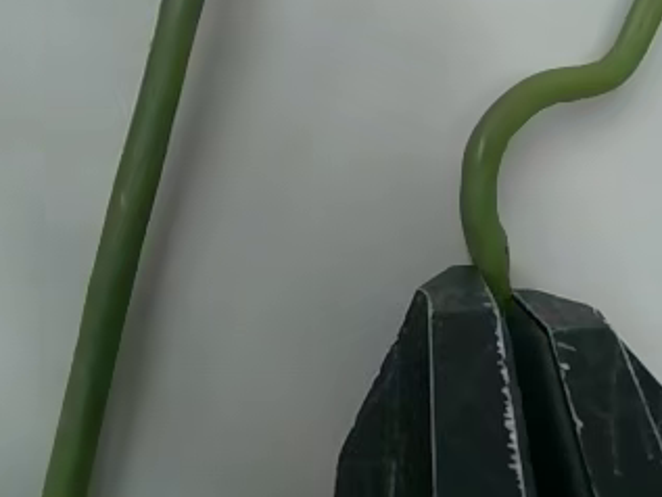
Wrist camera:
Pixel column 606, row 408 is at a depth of 0.07m.
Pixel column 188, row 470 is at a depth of 0.10m.
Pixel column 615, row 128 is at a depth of 0.11m.
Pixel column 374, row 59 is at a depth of 0.11m.
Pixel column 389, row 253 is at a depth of 0.11m.
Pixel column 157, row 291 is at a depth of 0.10m.
